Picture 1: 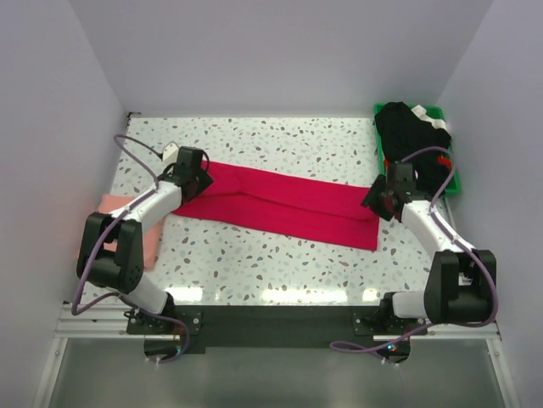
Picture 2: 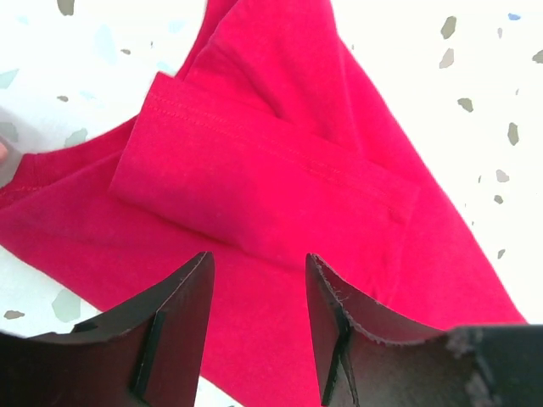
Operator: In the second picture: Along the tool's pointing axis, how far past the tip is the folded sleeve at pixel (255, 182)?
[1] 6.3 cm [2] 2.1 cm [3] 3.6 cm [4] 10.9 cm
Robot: 1
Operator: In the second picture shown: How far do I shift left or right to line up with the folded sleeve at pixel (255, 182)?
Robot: Left by 0.4 cm
